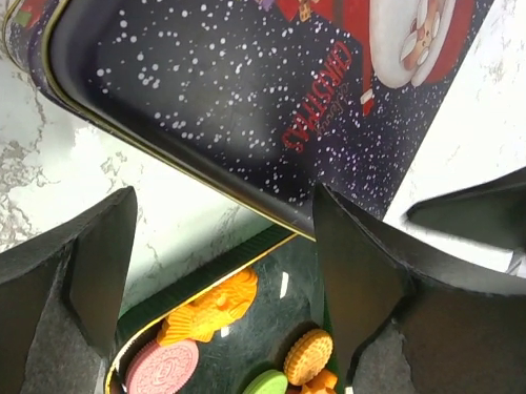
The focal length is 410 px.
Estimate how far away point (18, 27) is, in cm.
12.5
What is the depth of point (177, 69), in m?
0.105
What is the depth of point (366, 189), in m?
0.177
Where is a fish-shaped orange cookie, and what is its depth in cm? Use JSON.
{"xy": [226, 302], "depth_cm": 22.8}
